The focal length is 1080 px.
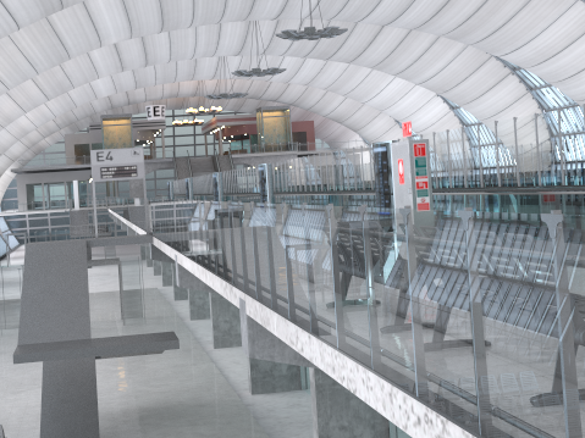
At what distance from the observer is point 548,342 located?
13.9 feet

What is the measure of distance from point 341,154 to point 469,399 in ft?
96.0

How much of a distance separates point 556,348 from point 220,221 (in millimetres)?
10580

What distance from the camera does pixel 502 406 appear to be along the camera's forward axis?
4.77 metres

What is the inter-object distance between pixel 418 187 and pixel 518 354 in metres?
13.2

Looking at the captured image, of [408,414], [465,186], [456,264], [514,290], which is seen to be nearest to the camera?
[514,290]

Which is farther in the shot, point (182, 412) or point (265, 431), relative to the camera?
point (182, 412)

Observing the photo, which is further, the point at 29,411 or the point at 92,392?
the point at 29,411

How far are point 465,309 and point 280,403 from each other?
26875 mm

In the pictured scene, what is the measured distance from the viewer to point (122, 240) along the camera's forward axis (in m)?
30.8

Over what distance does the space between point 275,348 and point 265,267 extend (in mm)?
2099

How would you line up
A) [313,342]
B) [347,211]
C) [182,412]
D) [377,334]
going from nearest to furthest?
[377,334]
[347,211]
[313,342]
[182,412]

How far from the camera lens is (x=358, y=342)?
7.30 meters

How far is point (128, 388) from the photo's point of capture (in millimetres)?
34917

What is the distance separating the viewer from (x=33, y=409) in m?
32.5

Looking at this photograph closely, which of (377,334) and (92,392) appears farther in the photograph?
(92,392)

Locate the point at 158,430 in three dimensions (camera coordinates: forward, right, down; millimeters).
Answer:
(28607, -3512, 5509)

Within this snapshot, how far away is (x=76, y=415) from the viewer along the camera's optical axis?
2763 centimetres

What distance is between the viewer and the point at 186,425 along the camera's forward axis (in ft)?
95.1

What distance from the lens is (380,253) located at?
658cm

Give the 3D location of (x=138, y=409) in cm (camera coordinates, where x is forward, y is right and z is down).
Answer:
(3147, -443, 547)

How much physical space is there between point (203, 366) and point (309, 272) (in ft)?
98.5

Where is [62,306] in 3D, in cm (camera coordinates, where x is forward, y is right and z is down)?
(2690, -568, 217)
